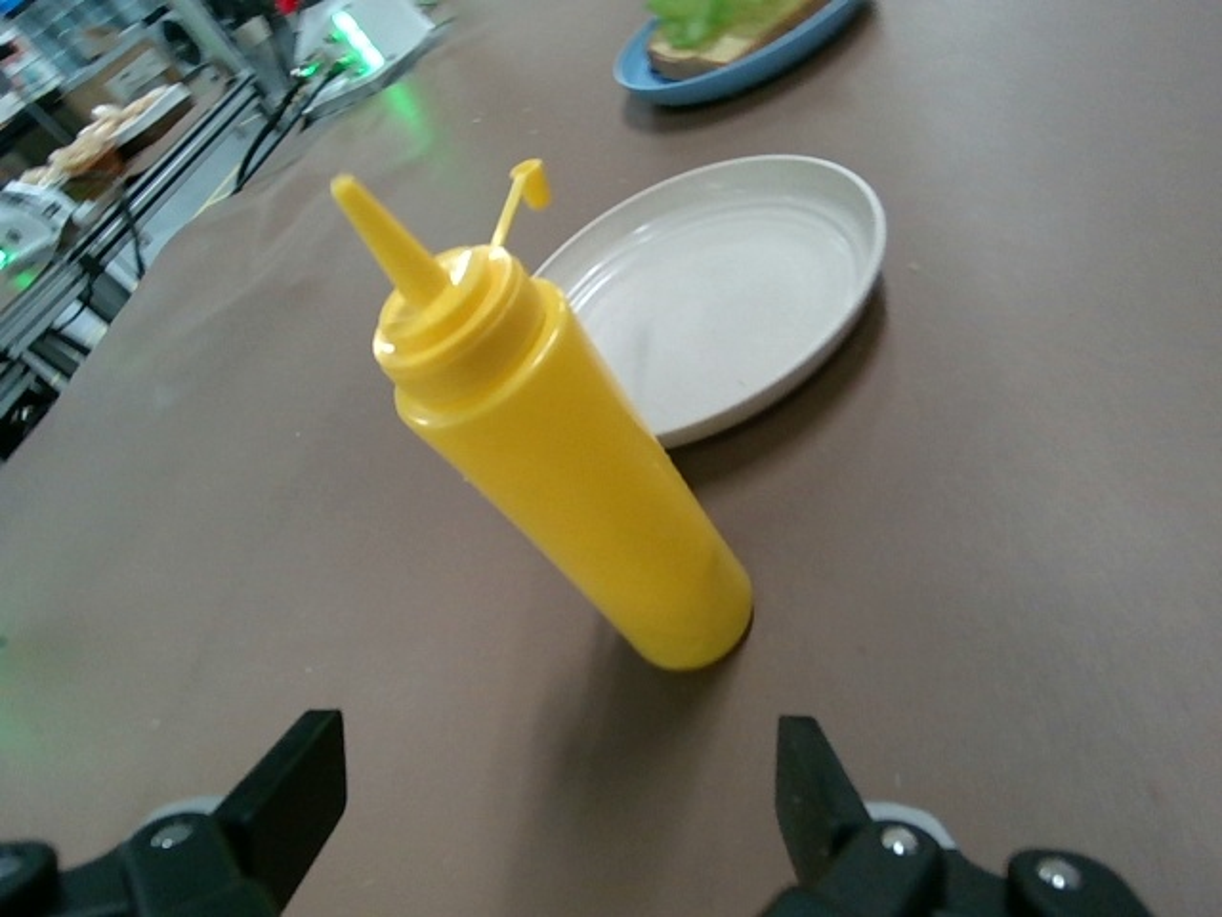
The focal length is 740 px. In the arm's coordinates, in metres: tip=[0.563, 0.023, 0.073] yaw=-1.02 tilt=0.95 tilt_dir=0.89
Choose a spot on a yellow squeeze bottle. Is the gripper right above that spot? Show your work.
Yellow squeeze bottle: pixel (554, 467)
Going straight down, the gripper lands at: (692, 831)
Error right in the picture ≈ 0.015 m, after correcting for the viewing angle (in raw pixels, the point is left of the landing spot)
Error up in the picture ≈ 0.044 m
Picture right, in the arm's axes = (cos(yaw), sin(yaw)) = (cos(-1.02), sin(-1.02)) = (0.523, -0.852)
Picture up, in the arm's axes = (-sin(yaw), cos(yaw)) = (0.852, 0.523)
Move = error right × picture right + error up × picture up = 0.015 × (0.523, -0.852) + 0.044 × (0.852, 0.523) = (0.045, 0.010) m
Goal = tip + move = (0.563, 0.023) + (0.045, 0.010) = (0.608, 0.033) m
Length of the move = √(0.045² + 0.010²) = 0.046 m
Lined up (within 0.02 m)? 0.046 ≥ 0.02, so no
